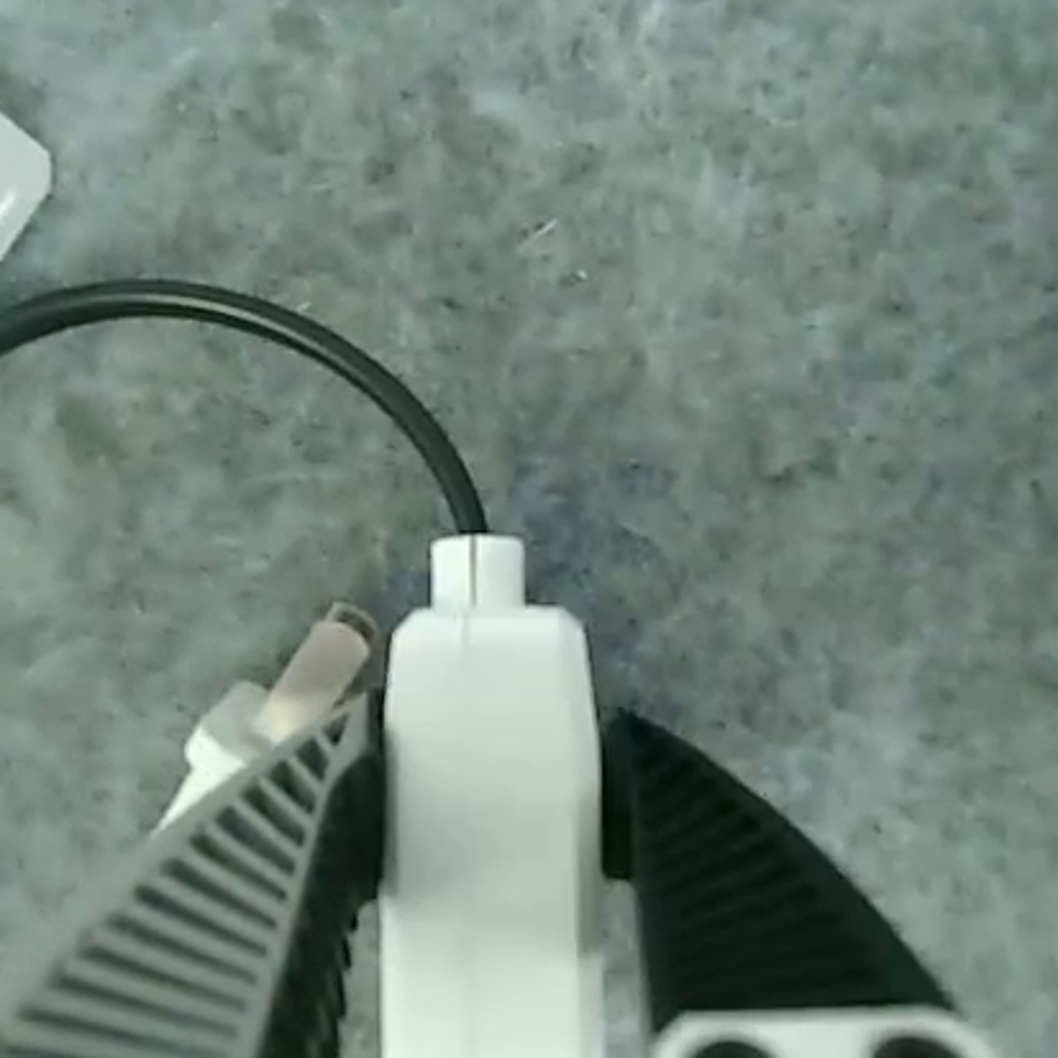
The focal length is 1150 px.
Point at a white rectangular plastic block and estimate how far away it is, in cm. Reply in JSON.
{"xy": [493, 933], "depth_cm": 11.3}
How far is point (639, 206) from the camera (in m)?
0.138
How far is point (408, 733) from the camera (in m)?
0.116
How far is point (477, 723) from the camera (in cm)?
11.5
